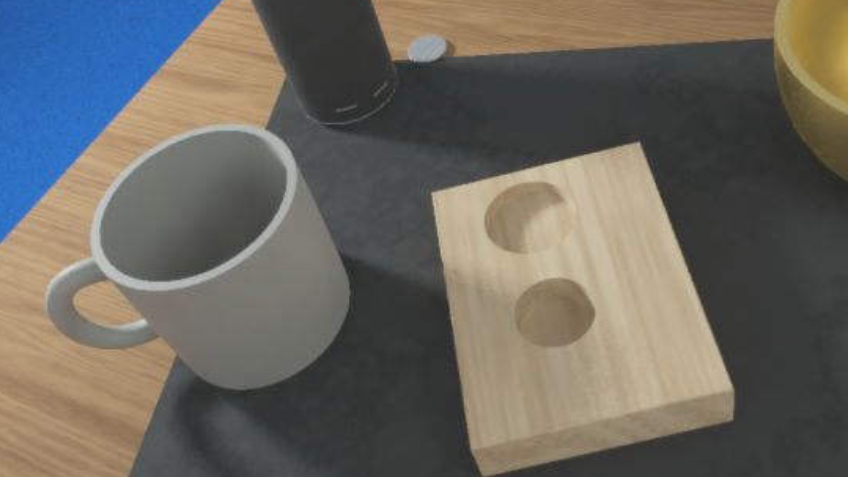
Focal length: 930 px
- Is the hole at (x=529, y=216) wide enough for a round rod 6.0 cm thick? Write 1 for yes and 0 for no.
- 0
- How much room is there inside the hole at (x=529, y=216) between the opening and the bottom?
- 0.8 cm
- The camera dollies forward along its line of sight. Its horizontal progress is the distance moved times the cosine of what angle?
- 49 deg
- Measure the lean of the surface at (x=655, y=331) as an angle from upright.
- 90 deg
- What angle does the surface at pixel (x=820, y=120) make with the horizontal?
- 86 deg
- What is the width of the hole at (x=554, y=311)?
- 3.1 cm
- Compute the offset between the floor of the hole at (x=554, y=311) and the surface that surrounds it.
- 1.6 cm
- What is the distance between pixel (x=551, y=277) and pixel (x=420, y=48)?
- 18.7 cm
